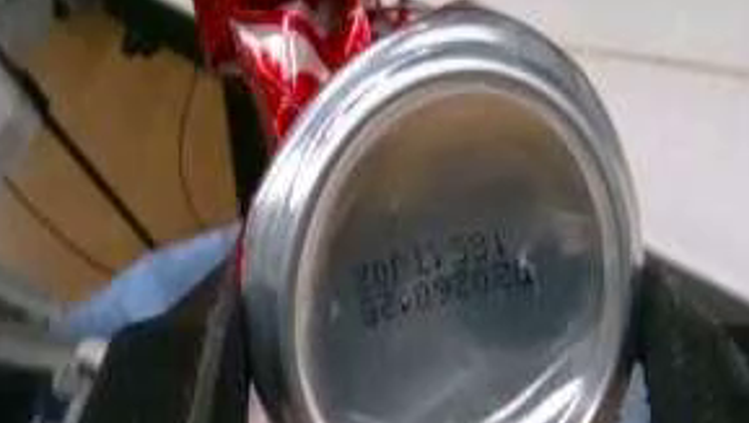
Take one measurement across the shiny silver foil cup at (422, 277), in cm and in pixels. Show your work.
True span: about 6.3 cm
Edge pixels: (244, 277), (636, 277)
Apparent span = 636 - 244 = 392 px
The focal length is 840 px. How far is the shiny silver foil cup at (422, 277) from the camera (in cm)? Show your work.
Depth = focal length * true span / apparent span = 840 * 6.3 / 392 = 13.5 cm
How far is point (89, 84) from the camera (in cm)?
246.4
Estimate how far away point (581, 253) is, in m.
0.135
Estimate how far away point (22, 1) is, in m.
2.808
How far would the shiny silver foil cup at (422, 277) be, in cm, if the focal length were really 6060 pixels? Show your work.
Depth = focal length * true span / apparent span = 6060 * 6.3 / 392 = 97.4 cm
